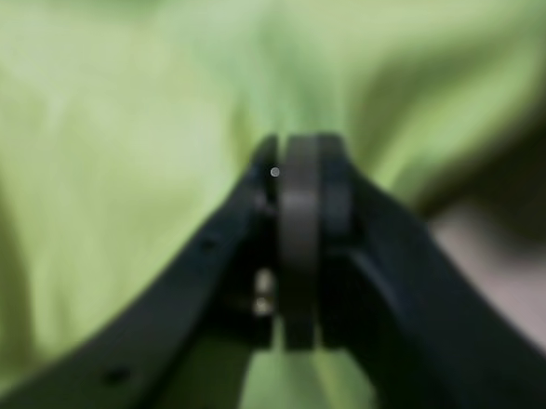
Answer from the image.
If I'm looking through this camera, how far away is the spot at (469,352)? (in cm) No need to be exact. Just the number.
6

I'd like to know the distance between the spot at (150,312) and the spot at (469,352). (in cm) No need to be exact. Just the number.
4

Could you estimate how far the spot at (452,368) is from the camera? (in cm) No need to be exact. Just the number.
6

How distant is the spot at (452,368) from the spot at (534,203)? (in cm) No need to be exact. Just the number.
13

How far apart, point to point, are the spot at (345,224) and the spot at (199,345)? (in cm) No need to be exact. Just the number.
3

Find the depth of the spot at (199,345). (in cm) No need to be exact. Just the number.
7

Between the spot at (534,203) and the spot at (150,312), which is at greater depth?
spot at (534,203)

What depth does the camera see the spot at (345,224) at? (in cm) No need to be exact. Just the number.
9

